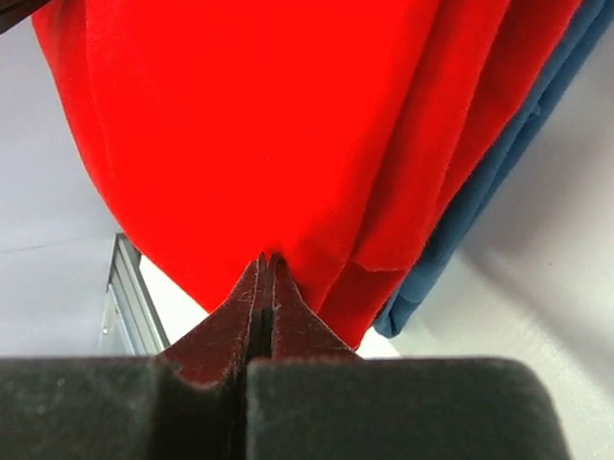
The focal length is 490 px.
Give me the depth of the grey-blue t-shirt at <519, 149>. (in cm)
14.6 cm

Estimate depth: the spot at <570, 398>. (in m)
0.146 m

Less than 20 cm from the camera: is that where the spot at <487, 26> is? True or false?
true

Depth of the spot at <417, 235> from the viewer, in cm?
12.3 cm

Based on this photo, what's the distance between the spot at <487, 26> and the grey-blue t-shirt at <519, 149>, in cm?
5.2 cm

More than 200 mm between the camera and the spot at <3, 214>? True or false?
true

